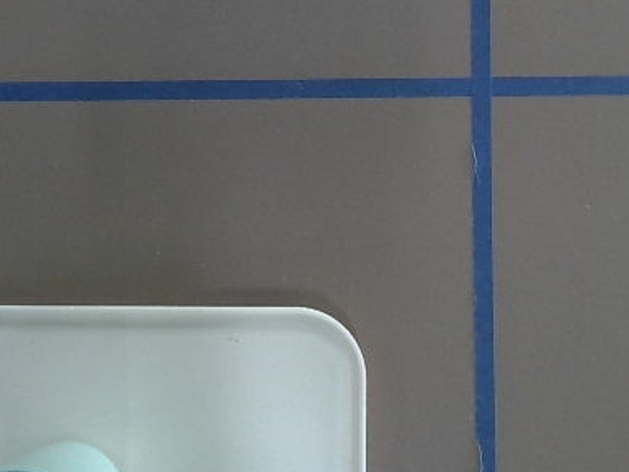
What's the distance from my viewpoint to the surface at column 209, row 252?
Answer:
around 38.4 cm
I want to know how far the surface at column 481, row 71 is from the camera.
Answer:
around 39.4 cm
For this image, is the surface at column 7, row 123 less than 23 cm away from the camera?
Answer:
nope
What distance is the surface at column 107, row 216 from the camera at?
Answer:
around 38.0 cm
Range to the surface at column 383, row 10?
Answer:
around 39.1 cm
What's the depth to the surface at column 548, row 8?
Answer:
around 39.6 cm
